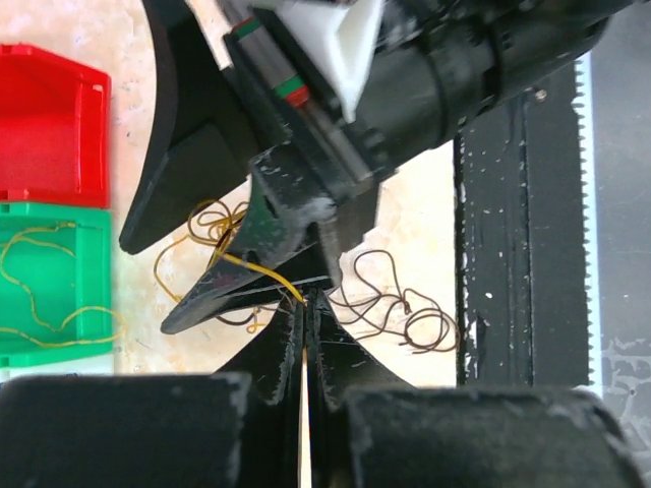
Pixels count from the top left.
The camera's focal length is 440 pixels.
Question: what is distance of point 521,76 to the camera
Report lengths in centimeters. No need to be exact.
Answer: Approx. 16 cm

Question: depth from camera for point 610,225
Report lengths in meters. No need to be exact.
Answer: Approx. 0.42 m

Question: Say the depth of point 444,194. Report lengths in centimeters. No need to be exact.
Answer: Approx. 42 cm

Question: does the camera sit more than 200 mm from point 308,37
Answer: No

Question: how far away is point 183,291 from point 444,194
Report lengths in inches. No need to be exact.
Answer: Approx. 10 in

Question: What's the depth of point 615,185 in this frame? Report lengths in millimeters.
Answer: Approx. 428 mm

